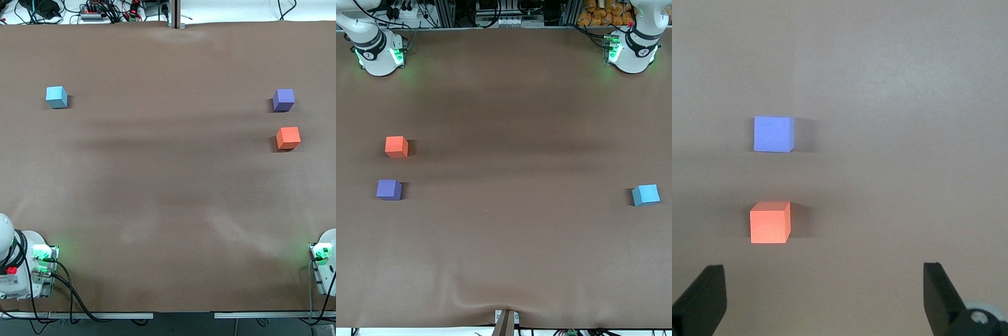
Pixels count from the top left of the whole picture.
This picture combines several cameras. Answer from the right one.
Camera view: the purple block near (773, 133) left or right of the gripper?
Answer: left
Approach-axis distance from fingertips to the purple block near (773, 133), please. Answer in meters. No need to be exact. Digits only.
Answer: 0.42
